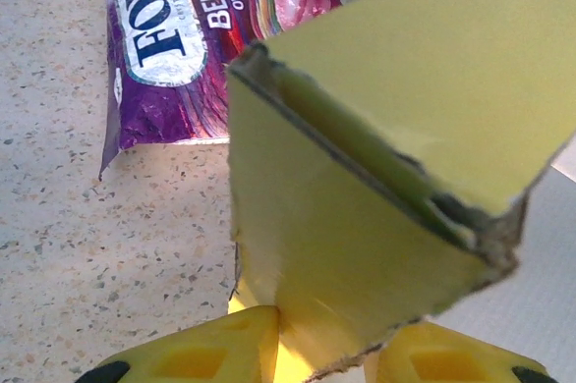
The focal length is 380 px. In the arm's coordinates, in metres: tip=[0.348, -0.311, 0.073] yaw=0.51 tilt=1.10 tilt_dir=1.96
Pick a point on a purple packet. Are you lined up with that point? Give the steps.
Purple packet: at (184, 17)
Spot straight below the gripper: (319, 326)
Error right in the image ≈ -0.060 m
Error up in the image ≈ 0.131 m
Image right, in the arm's axes = (cos(yaw), sin(yaw)) = (cos(0.51), sin(0.51)) = (0.873, 0.488)
Image up, in the arm's axes = (-sin(yaw), cos(yaw)) = (-0.488, 0.873)
Move = error right · image right + error up · image up = -0.060 · (0.873, 0.488) + 0.131 · (-0.488, 0.873) = (-0.116, 0.085) m
Goal = tip + move = (0.348, -0.311) + (-0.116, 0.085) = (0.232, -0.226) m
Distance to move = √((-0.116)² + 0.085²) = 0.144 m
Lined up (within 0.02 m)? 0.144 ≥ 0.02, so no
